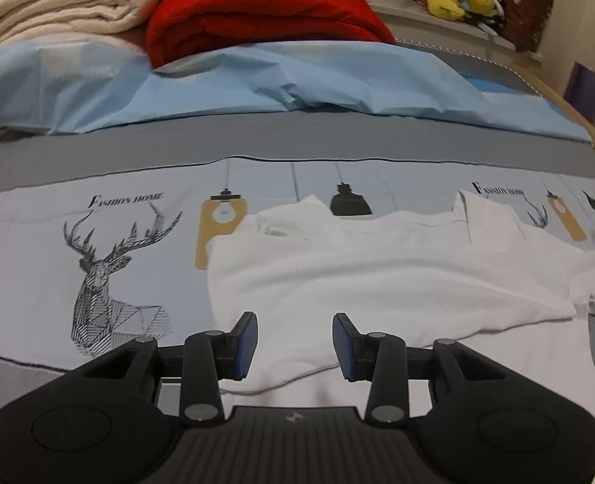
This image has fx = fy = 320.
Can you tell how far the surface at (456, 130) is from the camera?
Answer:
597 millimetres
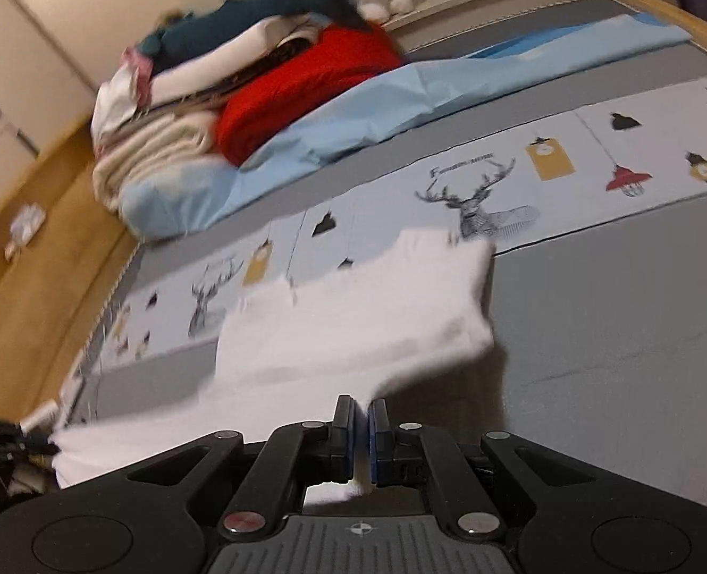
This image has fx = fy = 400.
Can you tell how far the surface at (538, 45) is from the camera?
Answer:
850 millimetres
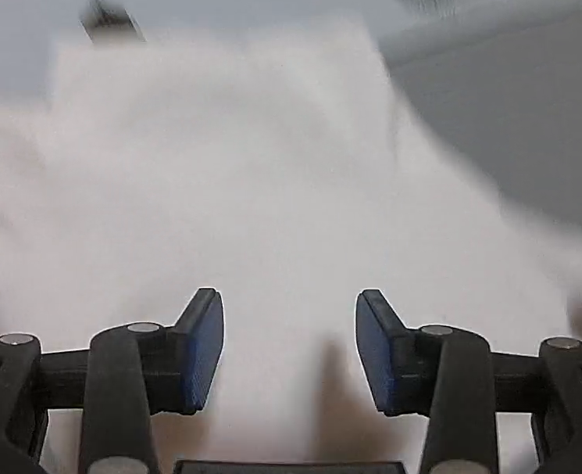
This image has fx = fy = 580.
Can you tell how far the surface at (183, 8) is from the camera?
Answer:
339 millimetres
